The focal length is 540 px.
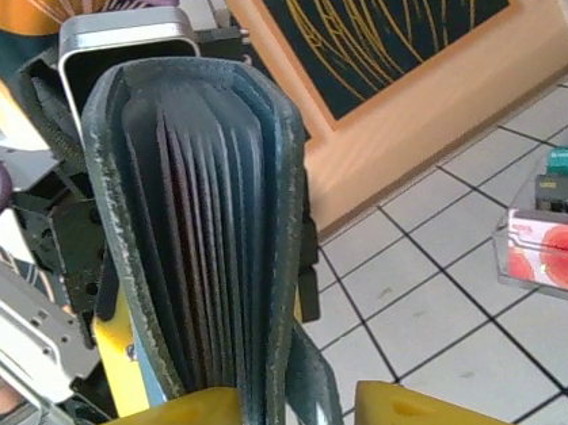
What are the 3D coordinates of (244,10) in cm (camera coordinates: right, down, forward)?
(-5.3, -27.5, 72.6)

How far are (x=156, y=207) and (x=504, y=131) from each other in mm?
720

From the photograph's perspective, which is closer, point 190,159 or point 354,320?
point 190,159

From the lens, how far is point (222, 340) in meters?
0.090

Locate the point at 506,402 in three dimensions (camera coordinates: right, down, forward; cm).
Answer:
(16.8, 14.3, 40.2)

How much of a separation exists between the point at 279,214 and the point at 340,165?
0.750 metres

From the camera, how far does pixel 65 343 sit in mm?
464

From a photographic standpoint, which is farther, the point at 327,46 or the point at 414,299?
the point at 327,46

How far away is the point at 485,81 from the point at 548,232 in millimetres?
436

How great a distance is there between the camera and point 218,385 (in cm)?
9.1

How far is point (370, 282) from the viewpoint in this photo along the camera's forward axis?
0.623 meters

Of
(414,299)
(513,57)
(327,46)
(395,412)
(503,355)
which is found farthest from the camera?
(513,57)

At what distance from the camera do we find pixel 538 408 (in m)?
0.384

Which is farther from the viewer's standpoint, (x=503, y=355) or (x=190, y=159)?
(x=503, y=355)

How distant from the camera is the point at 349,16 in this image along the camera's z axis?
0.752 meters

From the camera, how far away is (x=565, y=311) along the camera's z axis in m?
0.437

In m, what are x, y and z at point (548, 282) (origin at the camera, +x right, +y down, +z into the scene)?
(0.226, 0.060, 0.456)

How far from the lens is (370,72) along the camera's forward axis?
0.783 metres

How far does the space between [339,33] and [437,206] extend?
284mm

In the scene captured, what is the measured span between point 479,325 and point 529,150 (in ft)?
0.915

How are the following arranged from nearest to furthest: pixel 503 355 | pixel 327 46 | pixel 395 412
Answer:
pixel 395 412 < pixel 503 355 < pixel 327 46

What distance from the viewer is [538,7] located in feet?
2.596

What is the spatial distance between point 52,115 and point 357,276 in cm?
45.8
